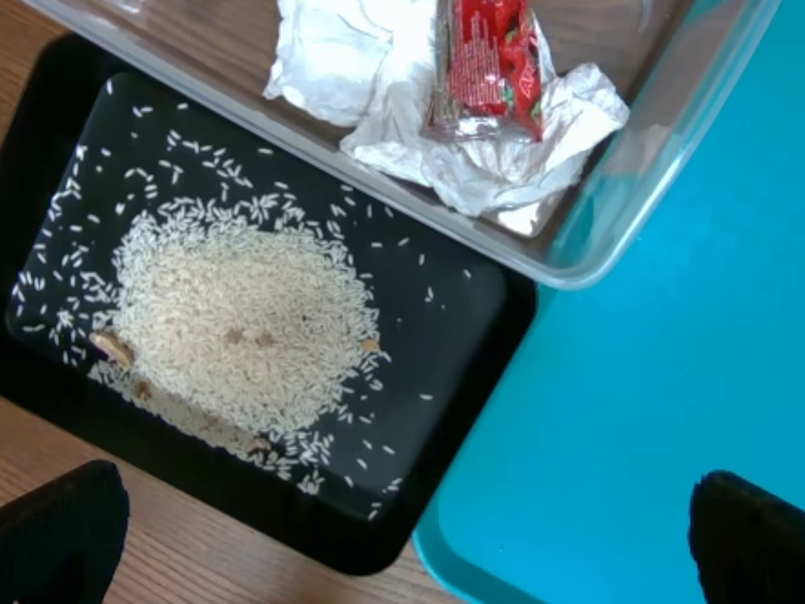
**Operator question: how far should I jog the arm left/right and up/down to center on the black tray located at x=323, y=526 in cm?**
Shift it 4.9 cm left and 19.5 cm down.

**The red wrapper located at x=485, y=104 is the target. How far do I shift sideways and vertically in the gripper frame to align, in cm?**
Go 3.3 cm right and 2.9 cm up.

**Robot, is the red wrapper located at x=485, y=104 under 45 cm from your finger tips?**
Yes

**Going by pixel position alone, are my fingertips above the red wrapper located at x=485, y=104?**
No.

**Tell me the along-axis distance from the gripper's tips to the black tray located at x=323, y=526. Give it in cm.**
16.7 cm from the fingertips.

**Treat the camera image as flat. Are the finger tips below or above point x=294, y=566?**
The finger tips appear above point x=294, y=566 in the camera image.

